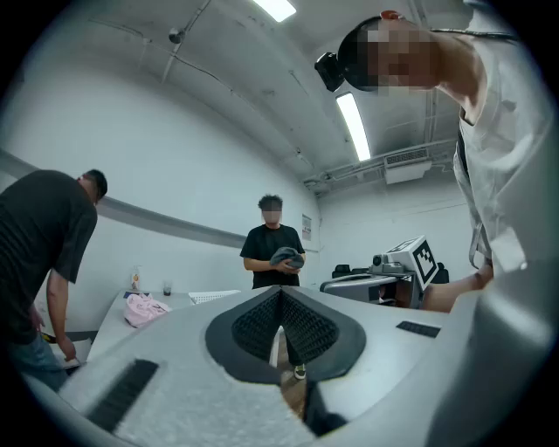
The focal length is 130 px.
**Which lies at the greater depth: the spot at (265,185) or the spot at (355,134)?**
the spot at (265,185)

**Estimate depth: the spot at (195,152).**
1.24 m

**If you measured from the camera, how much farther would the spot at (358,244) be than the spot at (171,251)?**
1.50 m

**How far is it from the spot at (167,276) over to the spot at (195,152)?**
1.34 m

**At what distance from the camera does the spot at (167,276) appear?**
1.01 m

